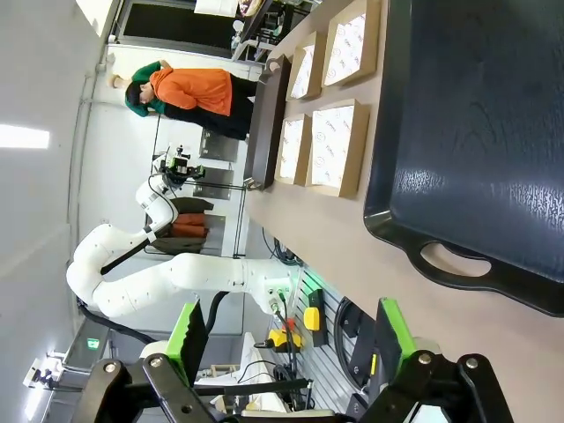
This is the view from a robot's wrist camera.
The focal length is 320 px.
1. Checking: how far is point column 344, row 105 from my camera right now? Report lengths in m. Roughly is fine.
0.47 m
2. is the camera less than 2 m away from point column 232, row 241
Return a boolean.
false
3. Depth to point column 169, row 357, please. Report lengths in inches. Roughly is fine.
4 in
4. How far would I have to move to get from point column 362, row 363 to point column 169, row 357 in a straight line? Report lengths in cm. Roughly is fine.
61 cm
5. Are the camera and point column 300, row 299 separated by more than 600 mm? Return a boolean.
true
